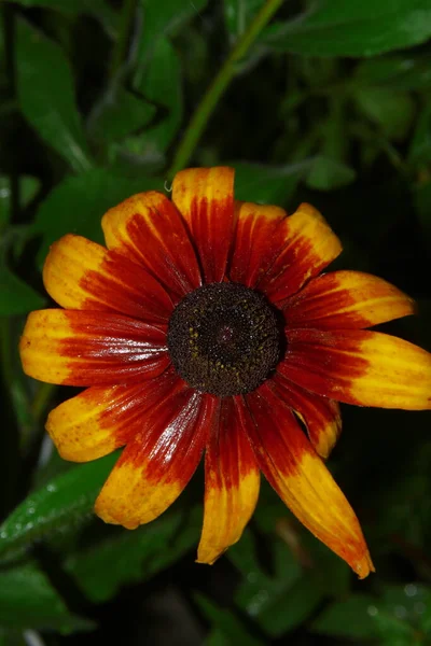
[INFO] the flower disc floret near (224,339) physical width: 20 mm
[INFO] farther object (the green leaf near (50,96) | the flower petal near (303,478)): the green leaf
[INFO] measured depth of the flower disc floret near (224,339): 218 mm
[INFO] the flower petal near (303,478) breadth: 9 mm
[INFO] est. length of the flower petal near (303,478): 38 mm
